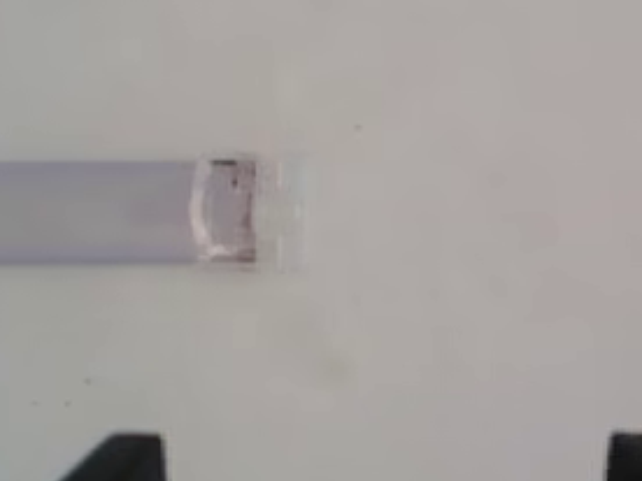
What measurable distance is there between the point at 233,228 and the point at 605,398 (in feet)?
0.436

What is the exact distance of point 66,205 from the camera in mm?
373

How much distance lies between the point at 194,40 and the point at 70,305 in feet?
0.315

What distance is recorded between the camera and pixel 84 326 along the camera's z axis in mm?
367

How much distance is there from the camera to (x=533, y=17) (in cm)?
38.3

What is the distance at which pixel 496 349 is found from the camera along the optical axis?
364mm

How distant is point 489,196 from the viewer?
0.373 metres

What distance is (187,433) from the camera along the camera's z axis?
1.183 ft

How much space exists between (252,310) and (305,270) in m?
0.021

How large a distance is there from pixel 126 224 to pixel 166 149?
2.8 cm

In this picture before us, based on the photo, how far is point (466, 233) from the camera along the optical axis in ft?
1.216

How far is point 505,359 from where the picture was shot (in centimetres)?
36.4

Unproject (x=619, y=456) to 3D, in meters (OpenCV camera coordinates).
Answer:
(0.030, 0.022, 0.111)

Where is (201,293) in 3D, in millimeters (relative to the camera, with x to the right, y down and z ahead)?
(-38, 17, 368)

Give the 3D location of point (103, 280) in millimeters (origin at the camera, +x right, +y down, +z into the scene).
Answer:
(-70, 13, 369)

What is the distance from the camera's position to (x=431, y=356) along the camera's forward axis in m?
0.364

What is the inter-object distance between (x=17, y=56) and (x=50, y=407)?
0.379ft

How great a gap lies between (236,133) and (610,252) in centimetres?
12.9
